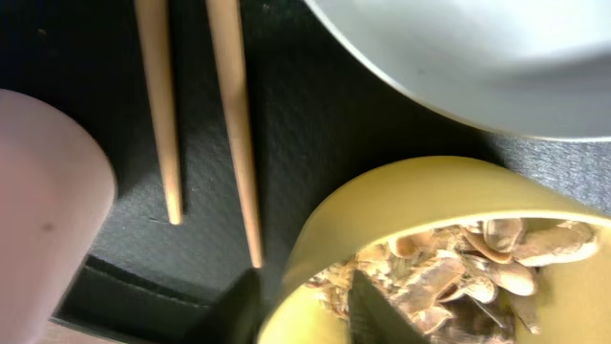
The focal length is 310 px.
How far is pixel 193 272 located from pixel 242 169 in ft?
0.223

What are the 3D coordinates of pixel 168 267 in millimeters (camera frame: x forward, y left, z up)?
(145, 63, -45)

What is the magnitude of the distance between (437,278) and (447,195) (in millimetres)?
44

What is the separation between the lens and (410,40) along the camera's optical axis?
0.283ft

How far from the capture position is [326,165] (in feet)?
0.371

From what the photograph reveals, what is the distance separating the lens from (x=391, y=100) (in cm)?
9.9

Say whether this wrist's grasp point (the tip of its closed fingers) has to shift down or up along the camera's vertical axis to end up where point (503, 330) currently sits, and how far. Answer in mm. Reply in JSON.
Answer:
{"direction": "down", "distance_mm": 24}

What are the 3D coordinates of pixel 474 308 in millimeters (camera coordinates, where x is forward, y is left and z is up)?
(113, -63, -51)

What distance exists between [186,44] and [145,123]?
0.032 metres

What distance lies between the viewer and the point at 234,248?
13.8cm

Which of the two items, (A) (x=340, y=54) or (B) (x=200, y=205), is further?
(B) (x=200, y=205)

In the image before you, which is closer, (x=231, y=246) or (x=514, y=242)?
(x=514, y=242)

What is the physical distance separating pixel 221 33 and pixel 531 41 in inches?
3.45

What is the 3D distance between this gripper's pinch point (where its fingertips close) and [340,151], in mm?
46

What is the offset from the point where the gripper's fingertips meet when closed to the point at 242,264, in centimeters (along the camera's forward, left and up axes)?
(4.8, 2.7, -0.8)

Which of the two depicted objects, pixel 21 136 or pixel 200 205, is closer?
pixel 21 136

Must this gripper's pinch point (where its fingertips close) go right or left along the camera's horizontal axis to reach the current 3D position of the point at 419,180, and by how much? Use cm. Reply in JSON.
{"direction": "right", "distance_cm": 3.3}

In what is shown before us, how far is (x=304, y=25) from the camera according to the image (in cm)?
8.7

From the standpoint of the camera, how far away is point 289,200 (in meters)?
0.122

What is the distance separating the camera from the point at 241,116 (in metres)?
0.100

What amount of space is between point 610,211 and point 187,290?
7.34 inches

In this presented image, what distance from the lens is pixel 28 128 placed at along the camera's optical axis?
89 mm

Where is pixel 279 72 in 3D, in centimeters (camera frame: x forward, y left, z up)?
(9.5, 0.7, 3.0)

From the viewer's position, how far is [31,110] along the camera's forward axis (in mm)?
95

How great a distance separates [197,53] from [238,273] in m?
0.100
